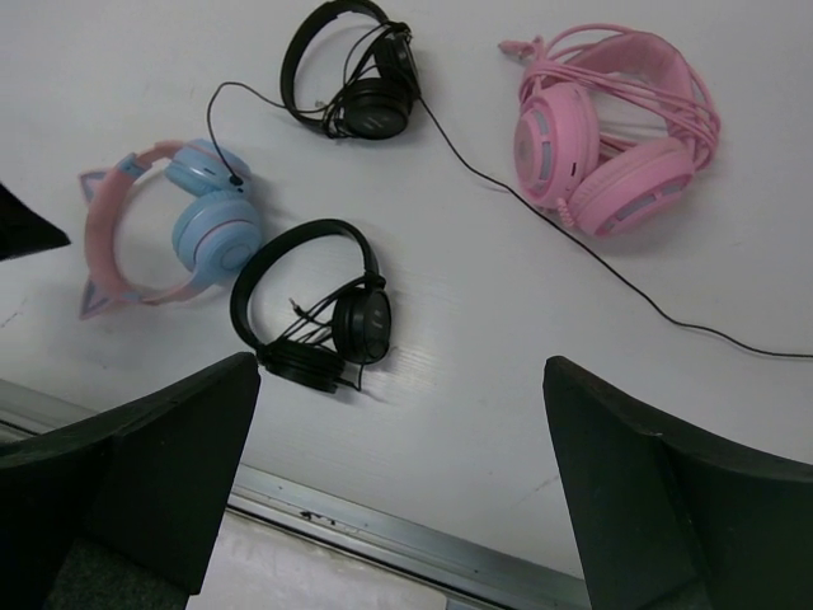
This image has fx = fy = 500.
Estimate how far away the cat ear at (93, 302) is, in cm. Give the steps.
Real span ≈ 3.6 cm
Edges: (80, 318), (102, 292)
Apparent span = √((102 − 80)² + (318 − 292)²) = 34 px
Distance from the camera = focal length × real span / apparent span = 500 × 3.6 / 34 = 52.9 cm
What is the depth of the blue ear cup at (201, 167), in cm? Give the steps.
Real span ≈ 7.6 cm
Edges: (177, 152), (247, 195)
Apparent span = √((247 − 177)² + (195 − 152)²) = 82 px
Distance from the camera = focal length × real span / apparent span = 500 × 7.6 / 82 = 46.3 cm
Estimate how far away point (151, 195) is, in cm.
56.4
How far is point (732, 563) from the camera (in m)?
0.062
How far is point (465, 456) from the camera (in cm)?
44.4
